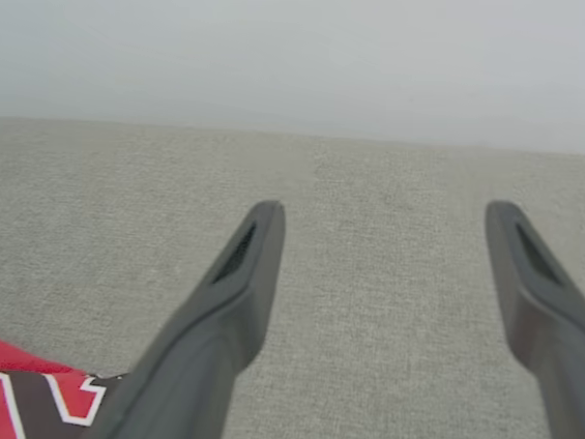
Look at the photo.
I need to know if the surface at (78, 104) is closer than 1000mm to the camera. yes
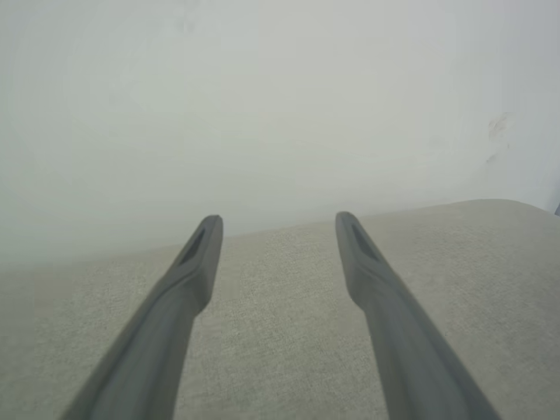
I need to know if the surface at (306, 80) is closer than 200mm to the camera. no
